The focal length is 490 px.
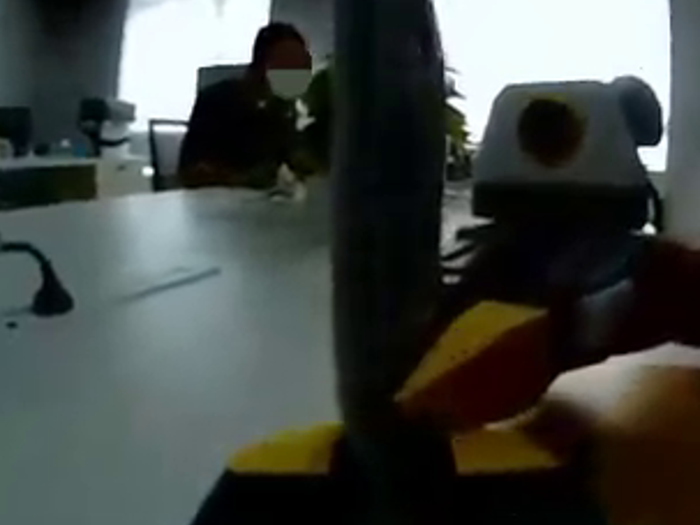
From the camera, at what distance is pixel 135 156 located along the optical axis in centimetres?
329.9

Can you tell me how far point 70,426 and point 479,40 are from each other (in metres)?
2.676

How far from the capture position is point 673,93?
1.915 m

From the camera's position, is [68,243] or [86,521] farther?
[68,243]

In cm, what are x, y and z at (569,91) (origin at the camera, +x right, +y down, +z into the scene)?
(9.1, -7.0, 17.7)

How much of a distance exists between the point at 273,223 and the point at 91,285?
44.5cm

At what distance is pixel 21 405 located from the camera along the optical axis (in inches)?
8.72

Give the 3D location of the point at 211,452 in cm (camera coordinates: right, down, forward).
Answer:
(-6.9, 9.3, 21.8)

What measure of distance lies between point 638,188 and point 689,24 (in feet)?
8.312

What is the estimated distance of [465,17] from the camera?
2.399 metres

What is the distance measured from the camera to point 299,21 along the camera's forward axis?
2907 mm

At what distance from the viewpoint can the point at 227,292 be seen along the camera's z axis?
46.5cm

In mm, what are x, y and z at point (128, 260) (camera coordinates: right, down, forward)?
(-268, 2, 542)

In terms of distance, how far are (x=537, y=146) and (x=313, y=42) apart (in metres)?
3.039

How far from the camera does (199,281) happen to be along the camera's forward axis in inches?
19.35

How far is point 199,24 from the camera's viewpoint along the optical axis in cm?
335.3

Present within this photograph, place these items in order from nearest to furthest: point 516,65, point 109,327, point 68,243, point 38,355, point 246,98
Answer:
1. point 38,355
2. point 109,327
3. point 68,243
4. point 246,98
5. point 516,65

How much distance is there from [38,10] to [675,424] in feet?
19.319

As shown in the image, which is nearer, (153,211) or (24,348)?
(24,348)

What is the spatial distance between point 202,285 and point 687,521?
451 mm

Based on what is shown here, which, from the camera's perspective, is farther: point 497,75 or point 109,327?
point 497,75

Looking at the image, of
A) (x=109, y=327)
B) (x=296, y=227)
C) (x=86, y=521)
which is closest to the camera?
(x=86, y=521)

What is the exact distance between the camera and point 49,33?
4.140m
